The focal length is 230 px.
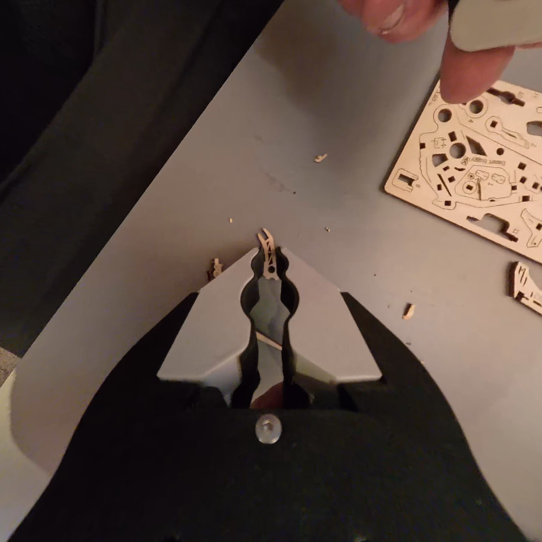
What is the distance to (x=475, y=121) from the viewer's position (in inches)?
5.46

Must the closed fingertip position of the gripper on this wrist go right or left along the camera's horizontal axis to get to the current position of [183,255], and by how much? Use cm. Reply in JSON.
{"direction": "left", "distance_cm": 6.2}

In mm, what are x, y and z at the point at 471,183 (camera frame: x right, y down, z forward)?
(124, -54, 141)

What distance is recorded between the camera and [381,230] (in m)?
0.150

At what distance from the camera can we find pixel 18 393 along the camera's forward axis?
0.172 metres

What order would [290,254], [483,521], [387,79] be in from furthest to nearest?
1. [387,79]
2. [290,254]
3. [483,521]

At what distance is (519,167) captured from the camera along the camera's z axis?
13.8 cm

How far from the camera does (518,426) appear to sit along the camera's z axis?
0.149 meters

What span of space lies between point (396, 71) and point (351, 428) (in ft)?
0.643

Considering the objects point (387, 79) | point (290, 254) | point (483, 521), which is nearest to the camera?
point (483, 521)

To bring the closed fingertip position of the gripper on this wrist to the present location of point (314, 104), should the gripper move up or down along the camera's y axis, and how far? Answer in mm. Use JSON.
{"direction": "up", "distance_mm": 93}

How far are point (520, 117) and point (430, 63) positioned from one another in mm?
63

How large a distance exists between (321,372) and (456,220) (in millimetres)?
141

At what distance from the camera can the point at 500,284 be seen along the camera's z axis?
14.6cm

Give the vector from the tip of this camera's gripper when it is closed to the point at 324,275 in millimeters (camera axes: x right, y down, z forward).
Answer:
(35, 18, 1)

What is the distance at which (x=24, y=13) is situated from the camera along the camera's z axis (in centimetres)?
12.0

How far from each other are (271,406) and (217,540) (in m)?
0.128

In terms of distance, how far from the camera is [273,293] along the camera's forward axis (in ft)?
0.514

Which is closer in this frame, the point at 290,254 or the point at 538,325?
the point at 290,254

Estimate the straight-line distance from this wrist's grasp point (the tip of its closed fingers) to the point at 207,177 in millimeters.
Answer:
65

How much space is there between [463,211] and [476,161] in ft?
0.102

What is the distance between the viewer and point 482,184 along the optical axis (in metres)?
0.140

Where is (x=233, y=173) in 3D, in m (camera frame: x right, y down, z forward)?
(-0.025, -0.066, 0.154)

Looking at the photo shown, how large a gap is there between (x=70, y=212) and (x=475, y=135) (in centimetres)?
27.2

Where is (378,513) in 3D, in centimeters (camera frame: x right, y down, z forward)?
(1.8, 4.1, 3.9)

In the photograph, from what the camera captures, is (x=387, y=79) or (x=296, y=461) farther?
(x=387, y=79)

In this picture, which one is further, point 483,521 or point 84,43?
point 84,43
